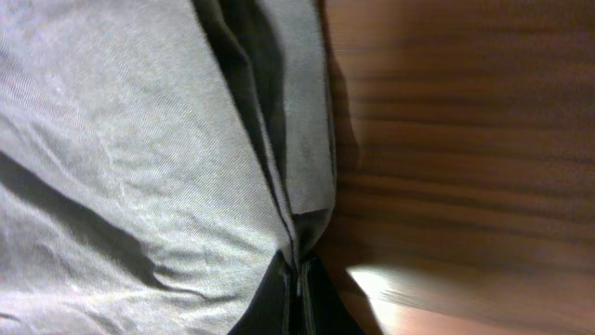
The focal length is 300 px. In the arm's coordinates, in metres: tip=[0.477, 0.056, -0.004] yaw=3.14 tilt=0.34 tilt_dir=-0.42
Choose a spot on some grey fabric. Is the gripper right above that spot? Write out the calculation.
Grey fabric: at (297, 187)
Spot straight below the gripper: (299, 266)
Error right in the picture ≈ 0.000 m
Error up in the picture ≈ 0.029 m
Picture right, in the arm's axes = (cos(yaw), sin(yaw)) = (cos(3.14), sin(3.14)) = (-1.000, 0.002)
Picture up, in the arm's axes = (-sin(yaw), cos(yaw)) = (-0.002, -1.000)
Move = error right · picture right + error up · picture up = 0.000 · (-1.000, 0.002) + 0.029 · (-0.002, -1.000) = (0.000, -0.029) m
Target = tip + move = (0.477, 0.056) + (0.000, -0.029) = (0.477, 0.027) m
Length of the move = √(0.000² + (-0.029)²) = 0.029 m
Lined up (within 0.02 m)? 0.029 ≥ 0.02, so no
